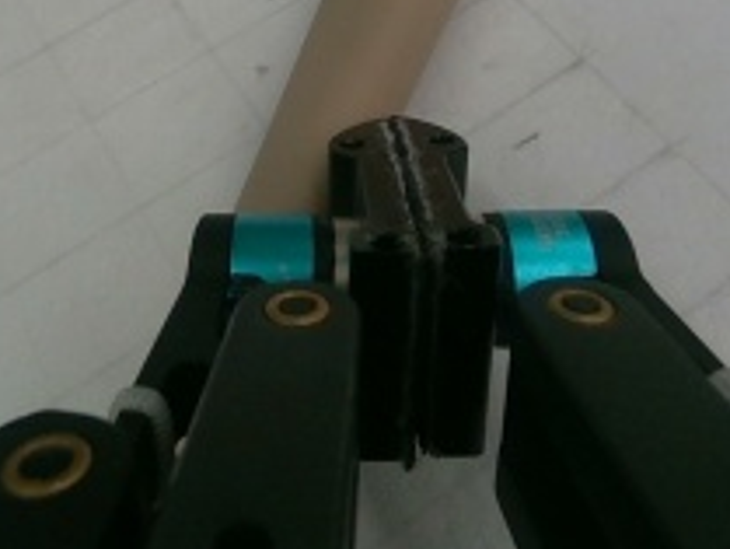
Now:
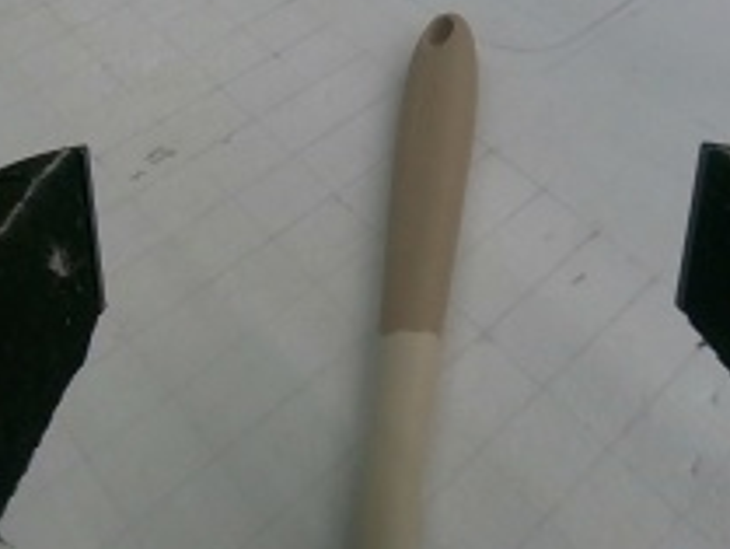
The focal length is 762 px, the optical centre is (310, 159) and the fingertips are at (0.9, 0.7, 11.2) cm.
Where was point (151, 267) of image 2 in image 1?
out of view
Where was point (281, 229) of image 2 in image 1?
[68, 31]
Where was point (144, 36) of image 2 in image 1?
out of view
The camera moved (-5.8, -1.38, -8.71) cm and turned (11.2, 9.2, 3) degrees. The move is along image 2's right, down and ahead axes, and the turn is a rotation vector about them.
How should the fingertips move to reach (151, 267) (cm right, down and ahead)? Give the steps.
Same point in image 1: out of view, so can't triangulate
Depth ≈ 21.1 cm
Right of the camera = (x - centre x) * depth / focal length = (151 - 310) * 21.1 / 762 = -4.4 cm
Down from the camera = (y - centre y) * depth / focal length = (267 - 159) * 21.1 / 762 = 3.0 cm
From the fingertips = (right, down, depth) - fingertips = (-4.4, 3.0, 21.1) - (0.9, 0.7, 11.2) = (-5.3, 2.3, 9.9) cm
Between the fingers? no
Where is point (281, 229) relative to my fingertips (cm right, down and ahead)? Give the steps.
Same point in image 1: (68, 31)
Lens distortion: small
With the camera's turn undone = (68, 31) rotated by (-11.2, -9.2, -3) degrees = (-74, 195)
Shift in x = -74 - 281 = -355 px
Pixels from centre = -74 - 310 = -384 px
Depth = (focal length * move right - pixels from centre * move ahead) / shift = (762 * (-5.8) - (-384) * (-8.71)) / (-355) = (-4419.6 - 3344.64) / (-355) = -7764.24 / (-355) = 21.9 cm
Right of the camera = (x - centre x) * depth / focal length = (281 - 310) * 21.9 / 762 = -0.8 cm
Down from the camera = (y - centre y) * depth / focal length = (229 - 159) * 21.9 / 762 = 2.0 cm
From the fingertips = (right, down, depth) - fingertips = (-0.8, 2.0, 21.9) - (0.9, 0.7, 11.2) = (-1.7, 1.3, 10.7) cm
Between the fingers? no
